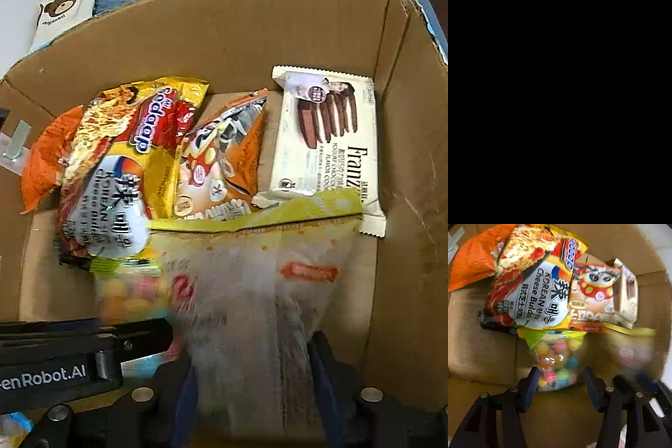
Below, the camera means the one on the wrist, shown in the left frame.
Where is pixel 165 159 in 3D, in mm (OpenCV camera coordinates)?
(-42, -46, 205)

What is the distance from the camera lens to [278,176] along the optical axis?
0.16 m

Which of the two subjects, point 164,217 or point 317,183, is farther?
point 164,217

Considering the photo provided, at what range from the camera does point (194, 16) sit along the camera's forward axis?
0.512 feet

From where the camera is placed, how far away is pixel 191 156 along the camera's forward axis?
191 mm

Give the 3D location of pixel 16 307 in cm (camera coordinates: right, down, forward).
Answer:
(-22.0, 7.6, 24.0)

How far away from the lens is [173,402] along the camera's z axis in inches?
2.79

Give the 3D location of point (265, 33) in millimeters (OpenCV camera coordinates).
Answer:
(23, -128, 164)

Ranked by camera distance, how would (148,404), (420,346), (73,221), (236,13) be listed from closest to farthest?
(148,404) < (420,346) < (236,13) < (73,221)

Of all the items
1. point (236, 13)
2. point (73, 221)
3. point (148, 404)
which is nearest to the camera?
point (148, 404)

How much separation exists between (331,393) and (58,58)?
28.5 cm

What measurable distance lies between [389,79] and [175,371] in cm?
19.2

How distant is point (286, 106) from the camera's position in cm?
17.1

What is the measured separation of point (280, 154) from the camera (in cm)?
16.4

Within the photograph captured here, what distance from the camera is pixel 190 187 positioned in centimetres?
18.7

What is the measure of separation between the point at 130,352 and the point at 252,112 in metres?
0.15

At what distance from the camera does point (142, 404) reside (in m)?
0.07

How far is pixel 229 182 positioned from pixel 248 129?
0.124 ft

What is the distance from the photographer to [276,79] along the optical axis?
19.2 cm

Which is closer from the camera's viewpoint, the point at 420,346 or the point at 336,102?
the point at 420,346

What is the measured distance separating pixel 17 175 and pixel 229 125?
229mm

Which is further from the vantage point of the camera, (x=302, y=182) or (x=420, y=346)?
(x=302, y=182)

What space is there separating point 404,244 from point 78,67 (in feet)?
0.90
